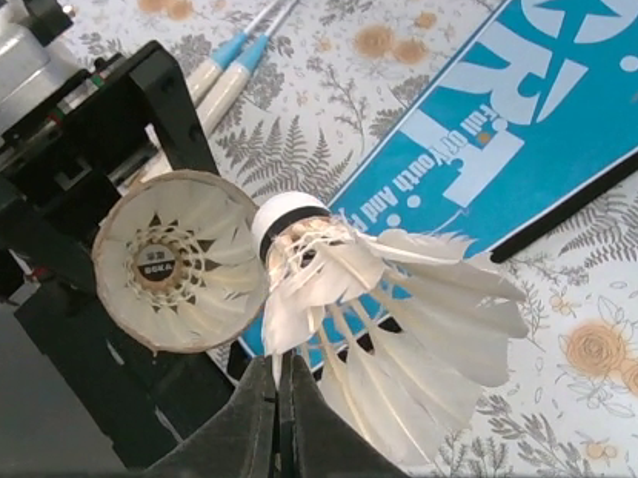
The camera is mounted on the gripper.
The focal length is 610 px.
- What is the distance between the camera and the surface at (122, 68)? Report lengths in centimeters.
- 27.9 cm
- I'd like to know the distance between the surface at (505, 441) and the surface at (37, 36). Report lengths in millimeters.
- 421 mm
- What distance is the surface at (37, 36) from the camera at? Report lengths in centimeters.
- 22.5 cm
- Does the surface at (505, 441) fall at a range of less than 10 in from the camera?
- no
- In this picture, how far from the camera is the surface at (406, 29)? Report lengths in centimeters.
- 63.4 cm
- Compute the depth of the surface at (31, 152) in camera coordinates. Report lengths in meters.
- 0.273 m
